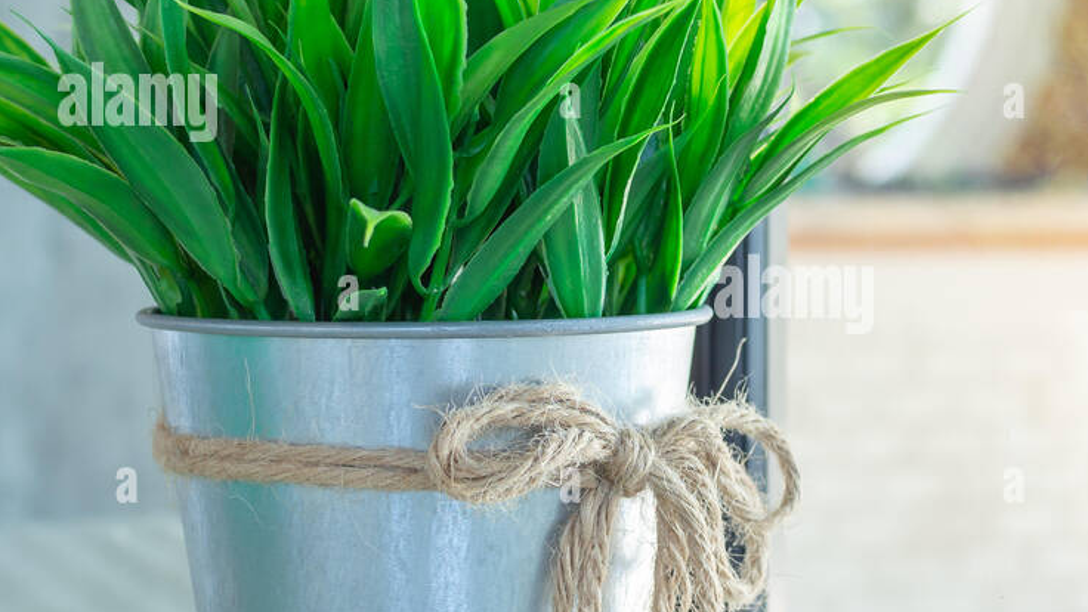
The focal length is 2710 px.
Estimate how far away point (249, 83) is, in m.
0.585
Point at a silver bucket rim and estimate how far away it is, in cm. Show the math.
Location: (427, 327)
Edges: (139, 321), (710, 315)
Span in pixels = sqrt((710 - 139)^2 + (321 - 315)^2) = 571 px
Actual span: about 12.0 cm
Depth = focal length * actual span / span in pixels = 2710 * 12.0 / 571 = 57.0 cm
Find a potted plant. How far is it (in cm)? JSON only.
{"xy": [433, 269], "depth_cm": 57.1}
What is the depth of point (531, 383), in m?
0.554
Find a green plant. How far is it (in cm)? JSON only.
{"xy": [416, 52], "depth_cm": 54.3}
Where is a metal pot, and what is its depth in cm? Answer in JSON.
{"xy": [396, 580], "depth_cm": 55.6}
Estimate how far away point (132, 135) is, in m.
0.547
